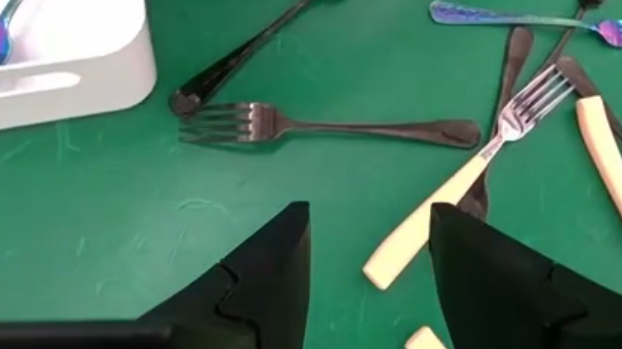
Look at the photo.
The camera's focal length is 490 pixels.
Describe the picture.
A black gripper is held over a green surface scattered with dark, cream-handled and iridescent cutlery, with part of a white container at the upper left.
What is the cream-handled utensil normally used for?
Picking up food to eat
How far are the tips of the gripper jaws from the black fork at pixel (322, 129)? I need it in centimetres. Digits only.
22.2
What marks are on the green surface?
The green surface has faint, light scratches and scuffs.
